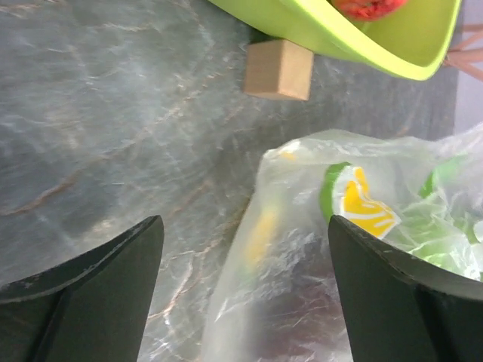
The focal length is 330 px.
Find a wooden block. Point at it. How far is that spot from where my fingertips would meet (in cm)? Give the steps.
Where the fingertips would meet: at (245, 222), depth ≈ 14.9 cm
Wooden block: at (278, 59), depth ≈ 18.5 cm
Ahead = object depth - fingertip depth = 18.5 - 14.9 = 3.6 cm
Right of the fingertips ≈ 1.8 cm
Down from the fingertips ≈ -8.8 cm
Distance = √(ahead² + right² + down²) = √(3.6² + 1.8² + (-8.8)²) = 9.7 cm
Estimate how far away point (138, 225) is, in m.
0.129
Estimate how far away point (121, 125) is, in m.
0.155
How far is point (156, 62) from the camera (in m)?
0.162
